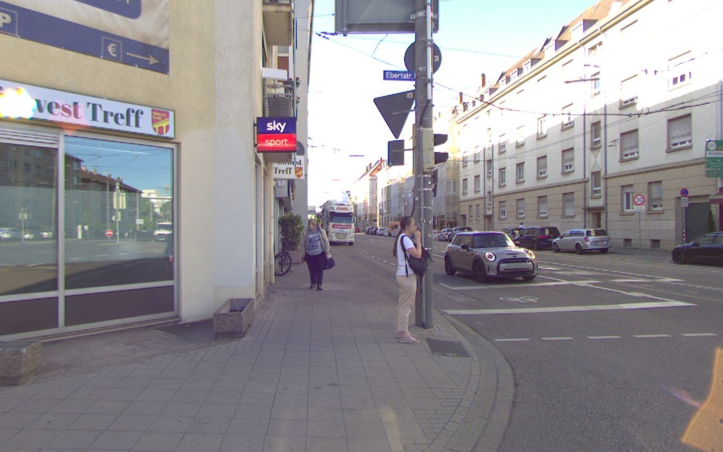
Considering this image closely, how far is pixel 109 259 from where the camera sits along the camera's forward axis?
22.0ft

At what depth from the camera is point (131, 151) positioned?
7226 mm

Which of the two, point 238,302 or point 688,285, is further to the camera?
point 688,285

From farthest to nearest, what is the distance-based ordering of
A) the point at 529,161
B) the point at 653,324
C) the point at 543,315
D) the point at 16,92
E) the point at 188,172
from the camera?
1. the point at 529,161
2. the point at 543,315
3. the point at 653,324
4. the point at 188,172
5. the point at 16,92

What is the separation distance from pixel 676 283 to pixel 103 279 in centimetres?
1312

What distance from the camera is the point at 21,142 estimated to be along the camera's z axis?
5.80 meters

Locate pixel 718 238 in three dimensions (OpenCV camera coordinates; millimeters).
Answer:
(14294, 498, 21841)

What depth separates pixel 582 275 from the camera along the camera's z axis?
606 inches

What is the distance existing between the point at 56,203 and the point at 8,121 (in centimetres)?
107

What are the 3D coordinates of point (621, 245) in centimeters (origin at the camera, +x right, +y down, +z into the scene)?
(1654, 120, 3424)

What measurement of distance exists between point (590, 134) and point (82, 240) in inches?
1473

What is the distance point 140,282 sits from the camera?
6971 millimetres

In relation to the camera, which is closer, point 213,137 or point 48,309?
point 48,309

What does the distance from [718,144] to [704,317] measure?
2111cm

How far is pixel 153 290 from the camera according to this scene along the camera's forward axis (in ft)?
23.4

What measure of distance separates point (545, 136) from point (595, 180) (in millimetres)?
7950

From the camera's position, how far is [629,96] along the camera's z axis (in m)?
33.6

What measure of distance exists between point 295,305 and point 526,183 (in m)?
42.1

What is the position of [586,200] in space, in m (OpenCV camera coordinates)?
(15.97, -1.73, 37.87)

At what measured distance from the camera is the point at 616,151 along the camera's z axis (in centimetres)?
3460

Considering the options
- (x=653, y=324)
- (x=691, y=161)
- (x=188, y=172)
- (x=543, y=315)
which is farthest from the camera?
(x=691, y=161)

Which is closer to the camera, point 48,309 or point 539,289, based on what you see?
point 48,309

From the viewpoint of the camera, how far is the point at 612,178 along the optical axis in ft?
115
